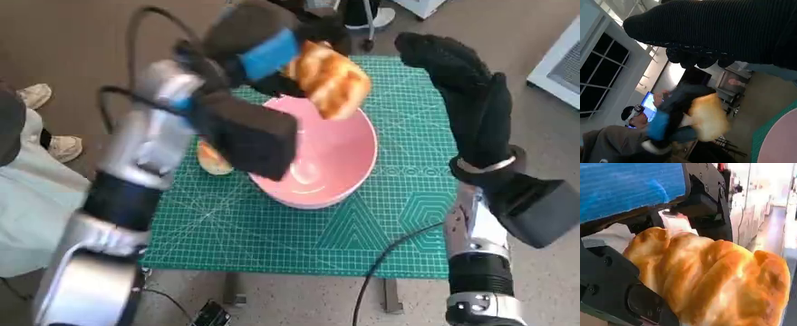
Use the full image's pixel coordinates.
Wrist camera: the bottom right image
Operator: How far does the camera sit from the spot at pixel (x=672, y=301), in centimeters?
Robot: approximately 11.8 centimeters
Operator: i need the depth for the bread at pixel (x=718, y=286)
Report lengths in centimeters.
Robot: approximately 11.3 centimeters
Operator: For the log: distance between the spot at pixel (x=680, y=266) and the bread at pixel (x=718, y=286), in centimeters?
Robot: approximately 2.4 centimeters
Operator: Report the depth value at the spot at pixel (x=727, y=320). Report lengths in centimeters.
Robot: approximately 11.4 centimeters
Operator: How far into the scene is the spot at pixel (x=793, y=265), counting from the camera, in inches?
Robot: approximately 39.5 inches
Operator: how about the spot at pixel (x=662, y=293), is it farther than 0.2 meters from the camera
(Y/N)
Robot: N
